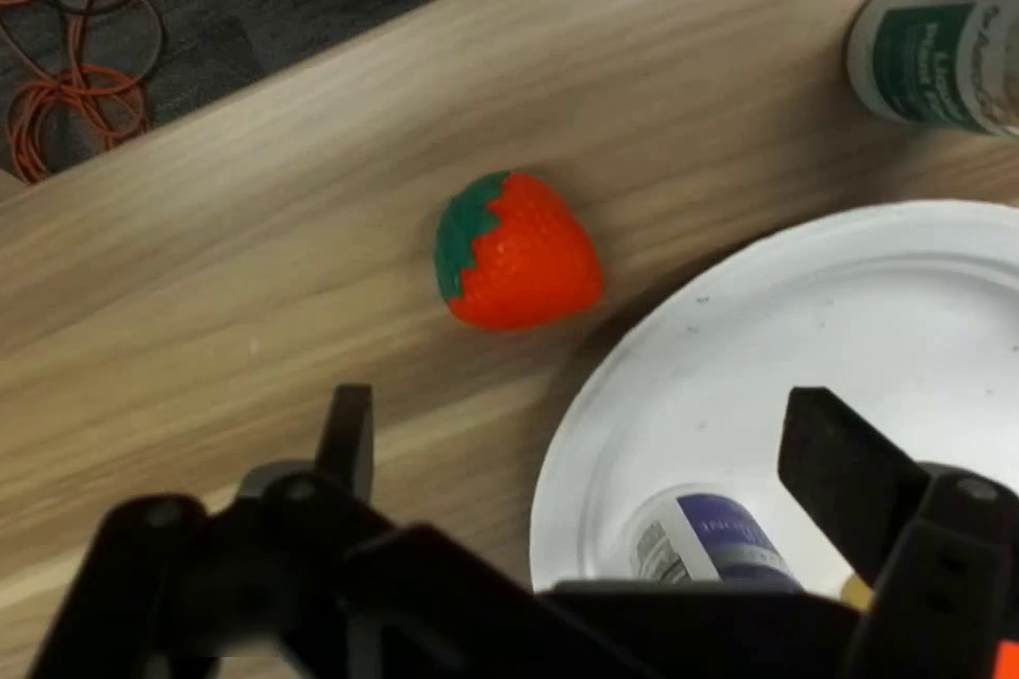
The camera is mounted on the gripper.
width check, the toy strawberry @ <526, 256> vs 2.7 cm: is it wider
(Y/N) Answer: Y
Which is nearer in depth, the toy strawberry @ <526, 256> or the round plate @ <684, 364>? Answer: toy strawberry
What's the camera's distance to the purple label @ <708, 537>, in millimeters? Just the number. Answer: 238
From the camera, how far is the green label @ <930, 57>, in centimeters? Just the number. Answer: 18.7
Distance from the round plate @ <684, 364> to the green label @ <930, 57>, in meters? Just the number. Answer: 0.107
